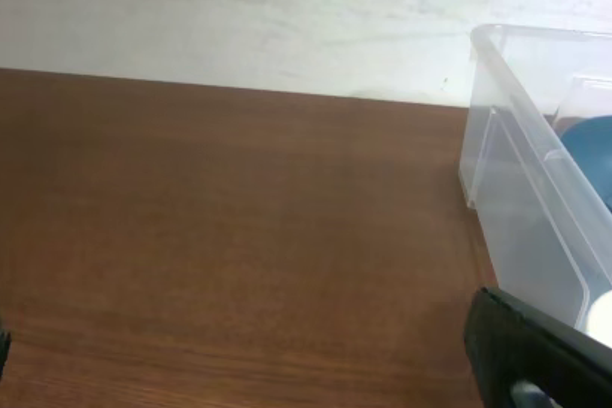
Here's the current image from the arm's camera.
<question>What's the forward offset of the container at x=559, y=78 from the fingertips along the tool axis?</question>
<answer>About 33.9 cm.</answer>
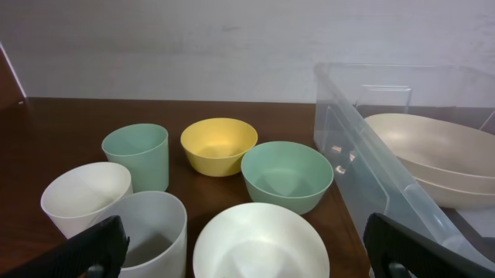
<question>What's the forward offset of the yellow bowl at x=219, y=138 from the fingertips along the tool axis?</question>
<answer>About 33.1 cm.</answer>
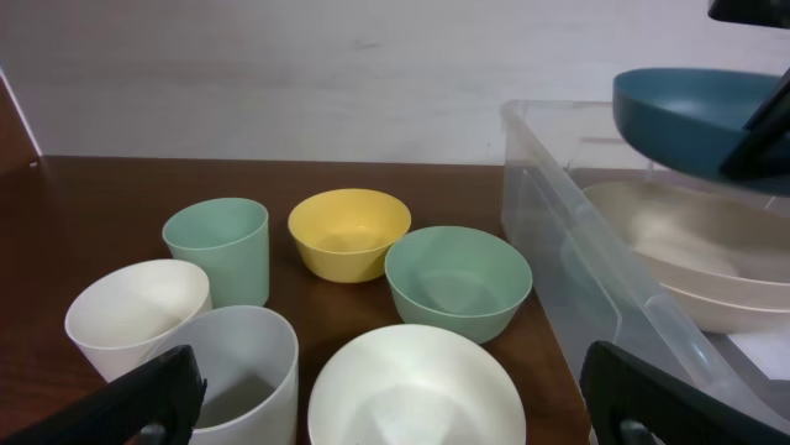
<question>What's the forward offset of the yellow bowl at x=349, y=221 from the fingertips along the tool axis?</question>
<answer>About 33.1 cm.</answer>
